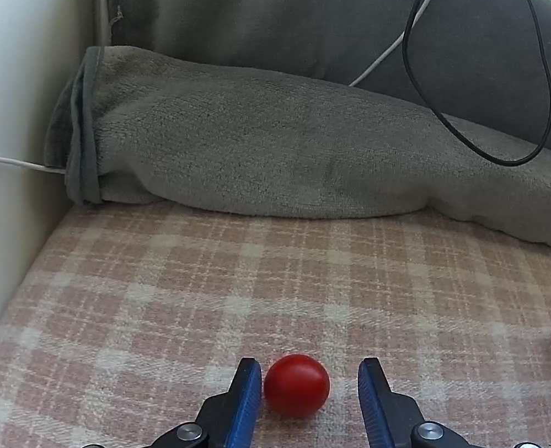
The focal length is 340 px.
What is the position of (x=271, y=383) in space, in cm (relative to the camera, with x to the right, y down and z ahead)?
(-0.2, 5.8, 11.5)

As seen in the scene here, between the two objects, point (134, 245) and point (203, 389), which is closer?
point (203, 389)

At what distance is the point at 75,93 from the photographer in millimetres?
163

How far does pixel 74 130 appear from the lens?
166mm

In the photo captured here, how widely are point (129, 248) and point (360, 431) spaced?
0.497ft

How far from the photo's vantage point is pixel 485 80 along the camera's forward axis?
200 millimetres

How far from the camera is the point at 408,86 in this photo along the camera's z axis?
21.7 cm

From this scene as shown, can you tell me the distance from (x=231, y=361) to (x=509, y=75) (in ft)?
0.864

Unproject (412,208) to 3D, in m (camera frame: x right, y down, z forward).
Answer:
(0.092, -0.013, 0.219)

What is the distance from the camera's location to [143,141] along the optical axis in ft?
0.605

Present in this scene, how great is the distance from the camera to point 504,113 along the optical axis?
21.0 cm

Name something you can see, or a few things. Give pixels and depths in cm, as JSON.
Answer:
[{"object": "rolled grey blanket", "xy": [317, 156], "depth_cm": 20.3}, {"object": "small red tomato", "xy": [296, 392], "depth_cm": 11.1}]

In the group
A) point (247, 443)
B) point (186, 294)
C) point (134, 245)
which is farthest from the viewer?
point (134, 245)

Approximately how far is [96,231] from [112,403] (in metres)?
0.110

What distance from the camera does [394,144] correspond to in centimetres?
20.0

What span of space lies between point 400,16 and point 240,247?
7.21 inches

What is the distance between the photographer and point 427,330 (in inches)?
6.05

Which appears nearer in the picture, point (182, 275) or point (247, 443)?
point (247, 443)
